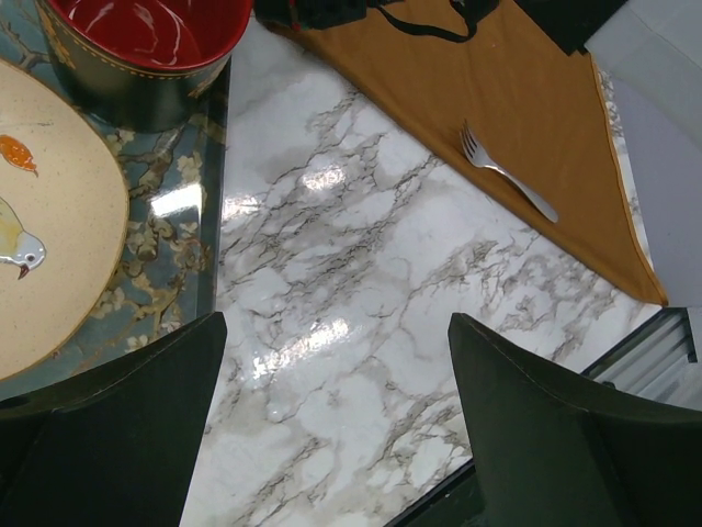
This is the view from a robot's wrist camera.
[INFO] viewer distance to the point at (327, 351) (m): 0.387
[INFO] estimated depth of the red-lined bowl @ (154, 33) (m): 0.308
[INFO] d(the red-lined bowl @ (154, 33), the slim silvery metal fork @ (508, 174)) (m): 0.375
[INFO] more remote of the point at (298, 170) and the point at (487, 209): point at (487, 209)
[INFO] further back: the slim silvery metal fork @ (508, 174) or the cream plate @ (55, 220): slim silvery metal fork
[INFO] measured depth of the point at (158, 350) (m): 0.106
